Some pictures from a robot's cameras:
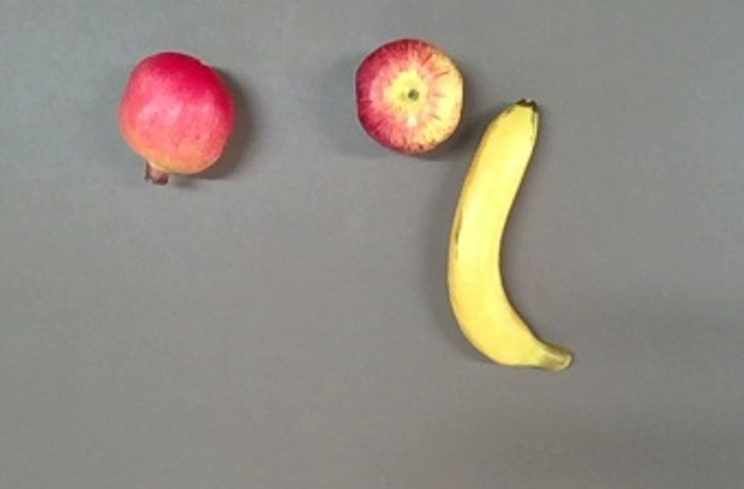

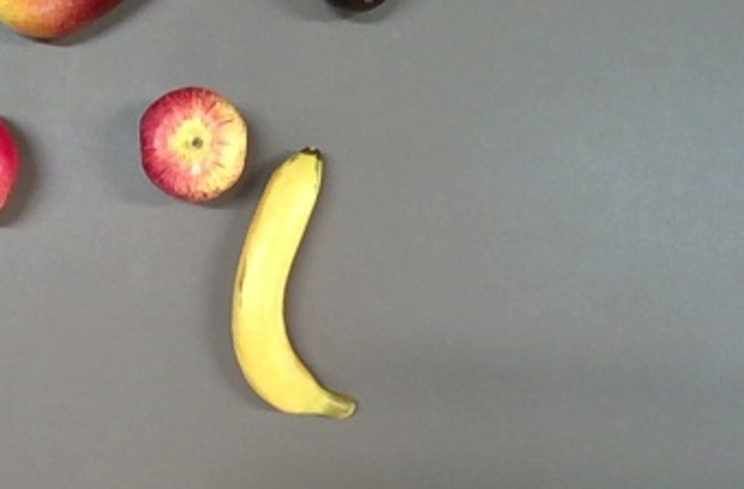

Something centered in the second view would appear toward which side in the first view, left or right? right
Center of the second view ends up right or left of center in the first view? right
